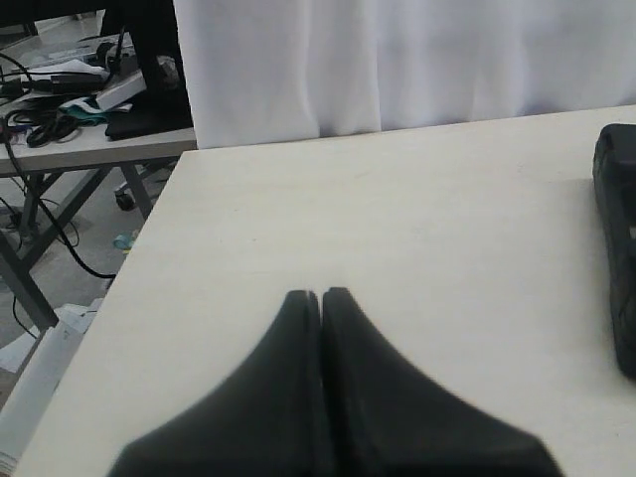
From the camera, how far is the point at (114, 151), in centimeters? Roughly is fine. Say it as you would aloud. seventy-nine centimetres
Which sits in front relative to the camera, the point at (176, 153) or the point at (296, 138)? the point at (296, 138)
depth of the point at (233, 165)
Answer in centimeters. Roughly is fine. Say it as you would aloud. sixty-four centimetres
